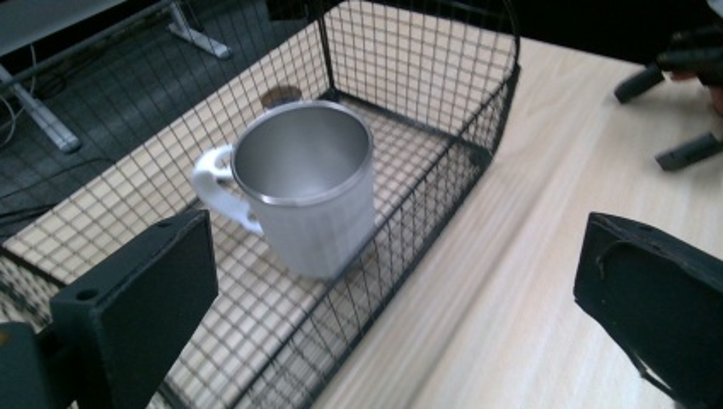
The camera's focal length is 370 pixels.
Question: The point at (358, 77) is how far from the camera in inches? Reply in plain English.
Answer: It's 18.3 inches away.

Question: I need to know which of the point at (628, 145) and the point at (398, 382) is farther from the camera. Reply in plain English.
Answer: The point at (628, 145) is further.

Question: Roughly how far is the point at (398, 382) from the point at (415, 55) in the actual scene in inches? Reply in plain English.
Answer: Approximately 15.7 inches.

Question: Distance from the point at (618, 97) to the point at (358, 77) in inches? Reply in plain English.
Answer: roughly 11.3 inches

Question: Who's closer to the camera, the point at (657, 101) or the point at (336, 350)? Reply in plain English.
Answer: Looks like the point at (336, 350).

